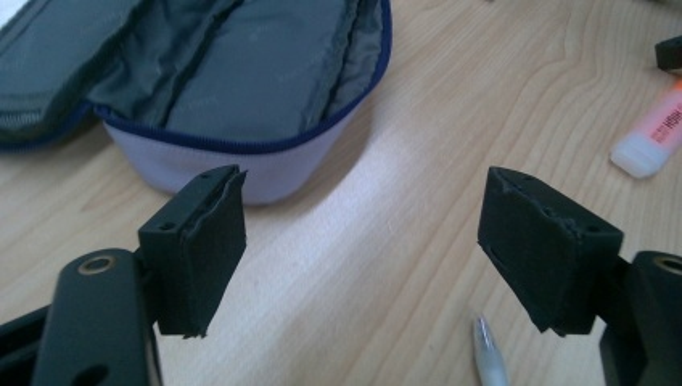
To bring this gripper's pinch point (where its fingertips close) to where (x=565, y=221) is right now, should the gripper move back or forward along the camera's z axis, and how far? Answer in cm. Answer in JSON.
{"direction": "back", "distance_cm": 3.6}

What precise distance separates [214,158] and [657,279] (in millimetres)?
158

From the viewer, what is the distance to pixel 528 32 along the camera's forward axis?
0.903 ft

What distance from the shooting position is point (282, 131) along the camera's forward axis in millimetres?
184

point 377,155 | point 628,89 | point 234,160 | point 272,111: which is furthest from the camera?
point 628,89

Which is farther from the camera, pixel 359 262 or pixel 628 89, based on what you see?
pixel 628 89

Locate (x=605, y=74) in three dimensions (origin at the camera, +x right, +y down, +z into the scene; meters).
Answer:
(0.196, -0.088, 0.257)

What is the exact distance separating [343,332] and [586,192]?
0.543 feet

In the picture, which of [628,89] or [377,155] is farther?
[628,89]

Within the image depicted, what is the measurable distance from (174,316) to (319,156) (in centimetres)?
11.8

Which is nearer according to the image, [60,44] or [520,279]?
[520,279]

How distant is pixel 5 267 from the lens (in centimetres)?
16.9

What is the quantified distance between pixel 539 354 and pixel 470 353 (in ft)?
0.109

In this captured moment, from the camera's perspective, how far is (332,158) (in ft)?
0.684

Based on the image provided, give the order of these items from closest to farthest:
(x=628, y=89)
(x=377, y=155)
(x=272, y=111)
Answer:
(x=272, y=111) → (x=377, y=155) → (x=628, y=89)

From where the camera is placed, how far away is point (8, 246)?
6.85 inches

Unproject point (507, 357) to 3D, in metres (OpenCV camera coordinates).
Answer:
(0.078, 0.077, 0.162)

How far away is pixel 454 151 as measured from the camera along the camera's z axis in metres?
0.216

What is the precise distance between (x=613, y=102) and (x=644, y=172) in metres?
0.065

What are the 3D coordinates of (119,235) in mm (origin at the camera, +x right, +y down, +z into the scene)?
(-115, 22, 180)

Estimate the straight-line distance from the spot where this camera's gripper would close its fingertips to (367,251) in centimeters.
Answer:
7.7

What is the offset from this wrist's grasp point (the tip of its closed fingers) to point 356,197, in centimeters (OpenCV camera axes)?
(-0.1, 0.0, 8.5)

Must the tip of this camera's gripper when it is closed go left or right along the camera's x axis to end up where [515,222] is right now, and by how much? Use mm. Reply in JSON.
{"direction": "right", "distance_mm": 35}

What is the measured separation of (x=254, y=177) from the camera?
0.169 m

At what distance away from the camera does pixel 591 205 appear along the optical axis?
0.203 m

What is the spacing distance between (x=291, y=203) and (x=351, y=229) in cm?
3.6

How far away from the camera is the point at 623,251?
0.190 metres
